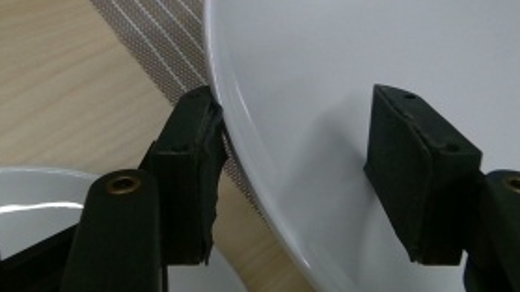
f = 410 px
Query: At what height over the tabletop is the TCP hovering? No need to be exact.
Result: Roughly 4 in
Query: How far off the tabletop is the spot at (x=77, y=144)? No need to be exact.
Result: Roughly 0 in
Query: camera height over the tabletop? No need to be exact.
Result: Roughly 8 in
